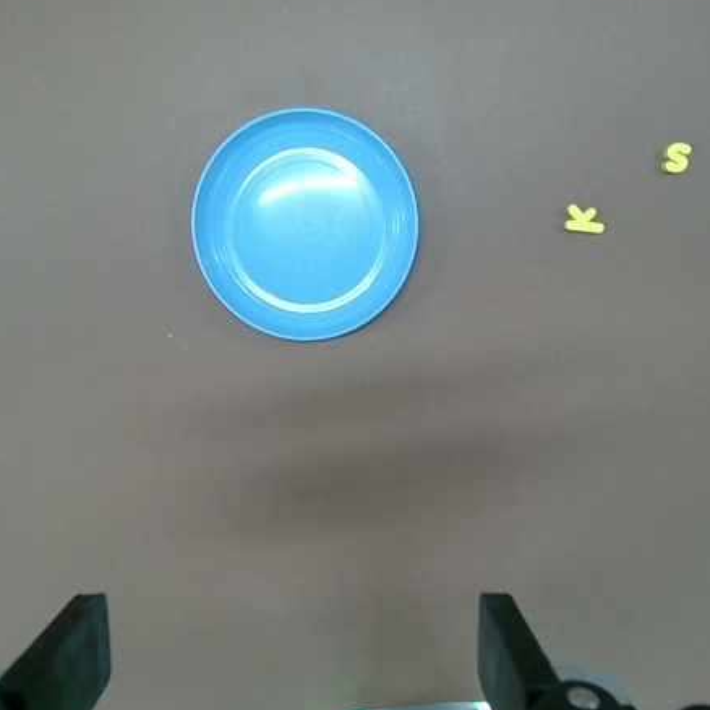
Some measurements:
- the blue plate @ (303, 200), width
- about 196 millimetres
